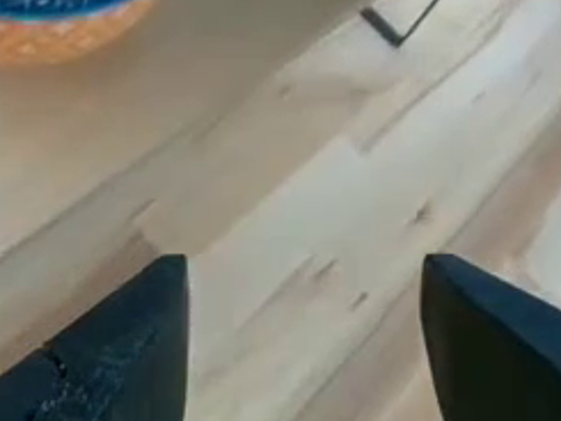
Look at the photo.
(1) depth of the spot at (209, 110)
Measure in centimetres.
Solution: Approximately 28.1cm.
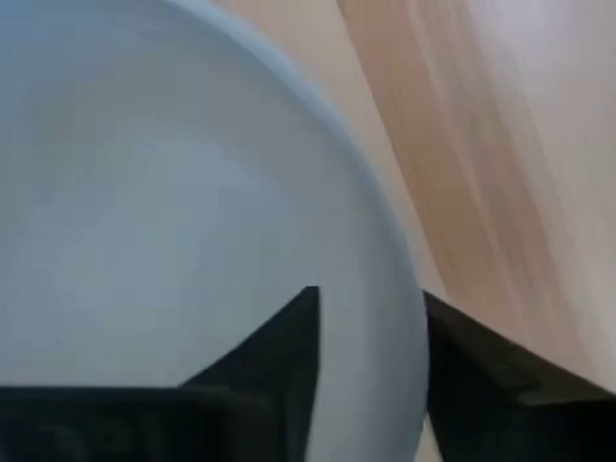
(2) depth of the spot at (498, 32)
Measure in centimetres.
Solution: Approximately 12.6cm.
